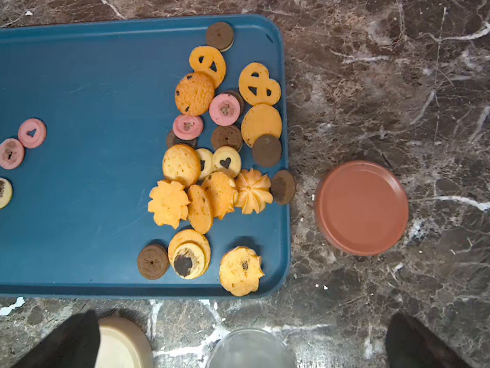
Does the terracotta lid at x=361, y=208 come before or after the image centre in a right-to-left scan?
Answer:
before
Is a rightward sweep from the image centre the one that risks meeting the terracotta lid at x=361, y=208?
Answer:
yes
Poking the blue tray at x=91, y=251 so it moves away from the image's vertical centre line: left or right side?
Answer:
right
